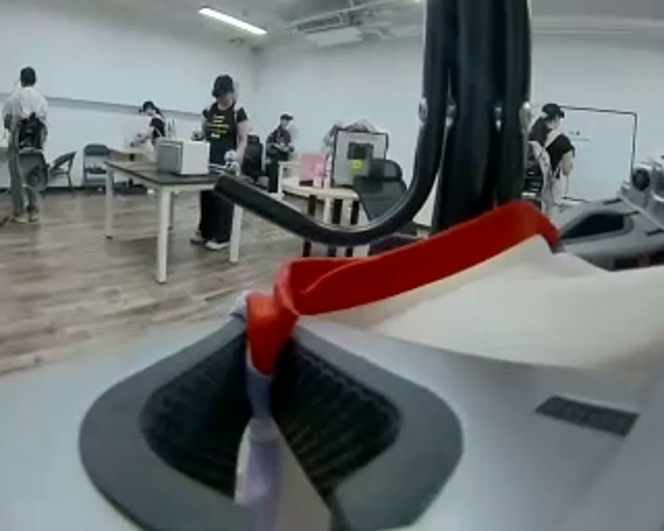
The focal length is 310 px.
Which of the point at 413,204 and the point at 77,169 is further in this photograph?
the point at 77,169

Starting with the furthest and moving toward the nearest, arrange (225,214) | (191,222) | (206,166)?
(191,222), (225,214), (206,166)

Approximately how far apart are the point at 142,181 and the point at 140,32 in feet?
12.021

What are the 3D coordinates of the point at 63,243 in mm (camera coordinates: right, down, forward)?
(-2333, -44, 2154)

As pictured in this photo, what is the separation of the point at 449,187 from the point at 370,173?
2.106 metres

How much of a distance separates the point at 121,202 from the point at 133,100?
176.8 centimetres

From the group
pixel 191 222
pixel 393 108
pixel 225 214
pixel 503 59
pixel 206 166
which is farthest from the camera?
pixel 393 108

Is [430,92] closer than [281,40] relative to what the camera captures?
Yes

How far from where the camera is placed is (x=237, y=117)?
2429 millimetres

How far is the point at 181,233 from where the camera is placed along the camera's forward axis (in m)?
3.039

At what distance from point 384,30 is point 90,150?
189.30 inches

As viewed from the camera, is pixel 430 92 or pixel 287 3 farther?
pixel 287 3

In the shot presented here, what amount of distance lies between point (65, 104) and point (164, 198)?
3375 millimetres

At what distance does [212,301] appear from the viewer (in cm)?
200.9

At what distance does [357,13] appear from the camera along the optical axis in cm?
361.7

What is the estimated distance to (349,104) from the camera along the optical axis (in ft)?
15.258

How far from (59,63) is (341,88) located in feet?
14.709

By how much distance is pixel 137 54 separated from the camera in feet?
11.355

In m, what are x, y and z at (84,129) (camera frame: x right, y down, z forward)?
(-3.656, -1.848, 3.371)

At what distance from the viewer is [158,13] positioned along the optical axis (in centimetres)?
335.3

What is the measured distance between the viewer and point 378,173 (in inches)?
87.19

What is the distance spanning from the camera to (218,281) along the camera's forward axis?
7.538ft

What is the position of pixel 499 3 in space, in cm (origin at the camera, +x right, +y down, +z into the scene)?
(9.2, -11.9, 11.6)
